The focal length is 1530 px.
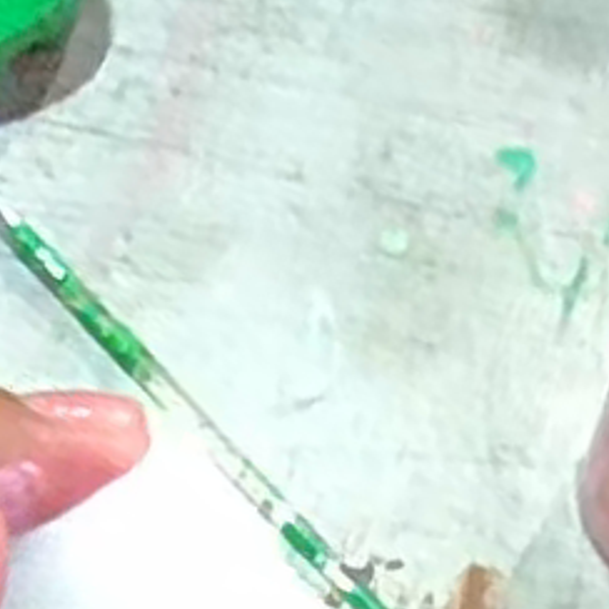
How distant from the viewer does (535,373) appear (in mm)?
320

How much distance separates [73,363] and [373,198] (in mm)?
76

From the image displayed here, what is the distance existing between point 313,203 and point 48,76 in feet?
0.229

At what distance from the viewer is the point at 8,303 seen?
1.067ft

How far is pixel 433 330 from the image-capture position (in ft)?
1.066

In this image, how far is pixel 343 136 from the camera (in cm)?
34.9

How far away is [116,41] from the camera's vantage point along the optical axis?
361 millimetres

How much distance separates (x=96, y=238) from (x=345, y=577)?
0.308ft

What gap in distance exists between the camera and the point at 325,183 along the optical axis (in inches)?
13.47

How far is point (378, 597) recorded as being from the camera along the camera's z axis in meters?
0.294

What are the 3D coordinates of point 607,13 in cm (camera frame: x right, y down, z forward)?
(7.1, -6.8, 36.8)

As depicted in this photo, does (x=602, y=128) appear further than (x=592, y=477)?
Yes

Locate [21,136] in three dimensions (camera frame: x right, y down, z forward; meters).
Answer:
(-0.064, -0.038, 0.346)

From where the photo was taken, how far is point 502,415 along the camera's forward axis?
31.5 cm

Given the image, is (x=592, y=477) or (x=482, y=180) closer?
(x=592, y=477)

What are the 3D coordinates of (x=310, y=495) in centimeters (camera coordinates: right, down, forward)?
(0.1, 3.8, 30.4)

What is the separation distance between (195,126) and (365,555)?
0.110 metres

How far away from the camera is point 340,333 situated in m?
0.323

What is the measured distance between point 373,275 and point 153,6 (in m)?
0.089

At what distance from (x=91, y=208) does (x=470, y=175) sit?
8.4 cm
